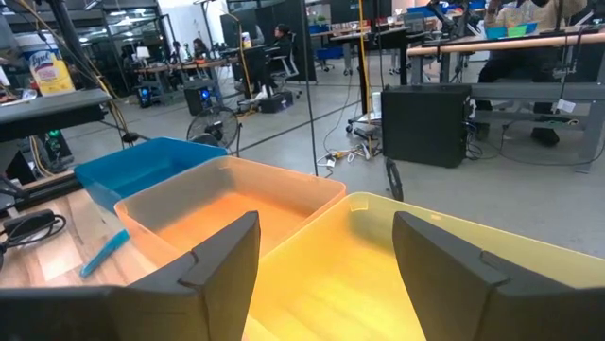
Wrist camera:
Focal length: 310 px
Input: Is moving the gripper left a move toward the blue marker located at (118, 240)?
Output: yep
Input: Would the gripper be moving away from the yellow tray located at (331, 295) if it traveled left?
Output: yep
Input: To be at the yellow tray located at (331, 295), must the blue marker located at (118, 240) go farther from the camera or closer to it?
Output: closer
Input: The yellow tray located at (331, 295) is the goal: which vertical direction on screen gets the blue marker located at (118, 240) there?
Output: down
